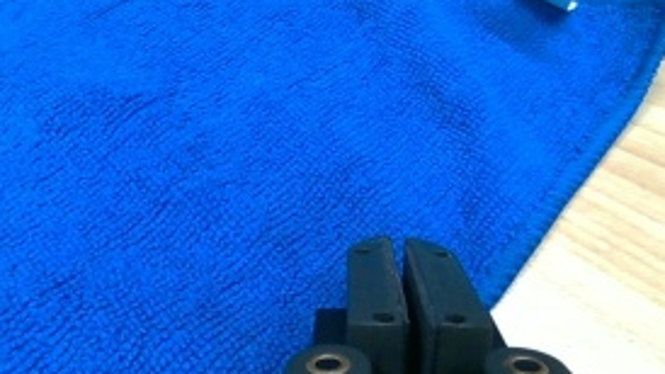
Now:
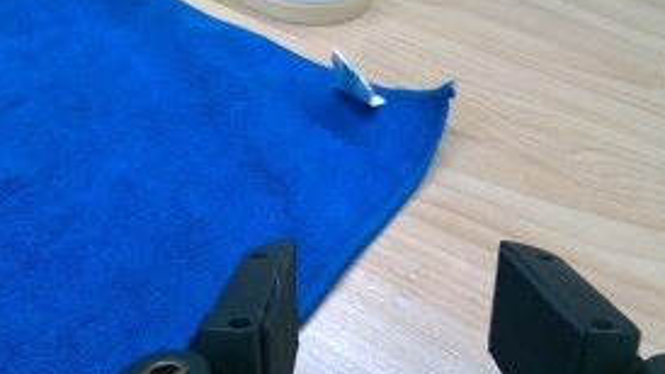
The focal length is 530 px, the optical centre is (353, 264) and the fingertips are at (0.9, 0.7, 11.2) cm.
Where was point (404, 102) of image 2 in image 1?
[606, 7]
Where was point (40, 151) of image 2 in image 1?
[158, 60]
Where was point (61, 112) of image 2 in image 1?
[180, 11]
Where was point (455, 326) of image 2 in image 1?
[661, 318]
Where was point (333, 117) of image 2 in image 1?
[512, 25]
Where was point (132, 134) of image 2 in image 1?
[266, 41]
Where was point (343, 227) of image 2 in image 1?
[541, 174]
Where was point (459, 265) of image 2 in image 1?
[661, 234]
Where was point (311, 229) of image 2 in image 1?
[505, 176]
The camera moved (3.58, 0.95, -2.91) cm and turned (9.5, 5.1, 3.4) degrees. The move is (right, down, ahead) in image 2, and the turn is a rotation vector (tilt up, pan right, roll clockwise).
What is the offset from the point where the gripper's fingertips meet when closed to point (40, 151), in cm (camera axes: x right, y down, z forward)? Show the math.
Same point in image 1: (158, 60)
Lens distortion: small
Without the rotation = (158, 60) rotated by (-9.5, -5.1, -3.4) degrees = (104, 163)
Parallax in x = 104 - 40 = 64 px
Pixels from centre = 104 - 353 = -249 px
Depth = (focal length × move right - pixels from centre × move ahead) / parallax = (530 × 3.58 - (-249) × (-2.91)) / 64 = (1897.4 - 724.59) / 64 = 1172.81 / 64 = 18.3 cm
Right of the camera = (x - centre x) × depth / focal length = (40 - 353) × 18.3 / 530 = -10.8 cm
Down from the camera = (y - centre y) × depth / focal length = (151 - 264) × 18.3 / 530 = -3.9 cm
Offset = (right, down, depth) - fingertips = (-10.8, -3.9, 18.3) - (0.9, 0.7, 11.2) = (-11.7, -4.6, 7.1) cm
Between the fingers? no
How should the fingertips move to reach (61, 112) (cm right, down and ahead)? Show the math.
Same point in image 1: (180, 11)
Lens distortion: small
Without the rotation = (180, 11) rotated by (-9.5, -5.1, -3.4) degrees = (127, 117)
Parallax in x = 127 - 61 = 66 px
Pixels from centre = 127 - 353 = -226 px
Depth = (focal length × move right - pixels from centre × move ahead) / parallax = (530 × 3.58 - (-226) × (-2.91)) / 66 = (1897.4 - 657.66) / 66 = 1239.74 / 66 = 18.8 cm
Right of the camera = (x - centre x) × depth / focal length = (61 - 353) × 18.8 / 530 = -10.4 cm
Down from the camera = (y - centre y) × depth / focal length = (112 - 264) × 18.8 / 530 = -5.4 cm
Offset = (right, down, depth) - fingertips = (-10.4, -5.4, 18.8) - (0.9, 0.7, 11.2) = (-11.3, -6.1, 7.6) cm
Between the fingers? no
